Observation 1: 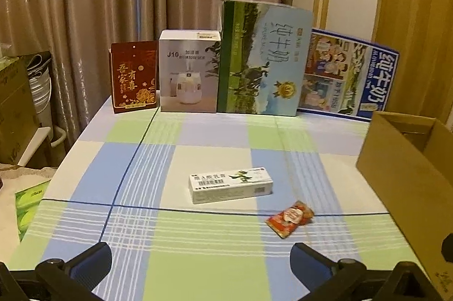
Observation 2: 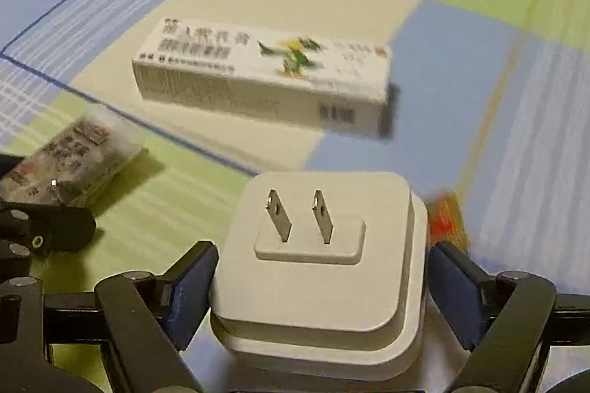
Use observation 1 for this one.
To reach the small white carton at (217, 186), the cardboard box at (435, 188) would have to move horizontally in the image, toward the left.
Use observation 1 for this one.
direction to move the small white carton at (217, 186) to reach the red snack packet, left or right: right
